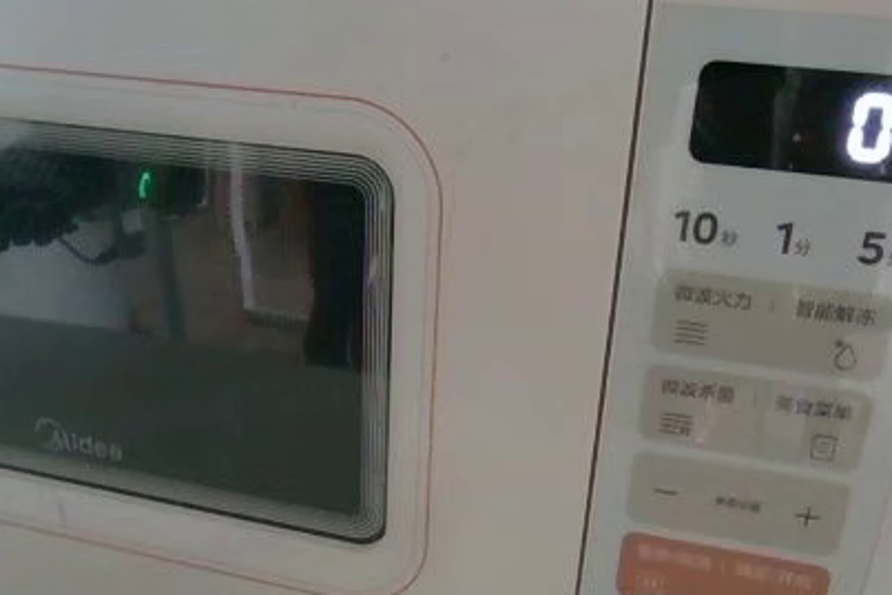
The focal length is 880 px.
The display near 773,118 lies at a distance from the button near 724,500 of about 103 millimetres.
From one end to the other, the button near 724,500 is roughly 59 millimetres.
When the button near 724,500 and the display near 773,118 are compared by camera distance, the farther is the button.
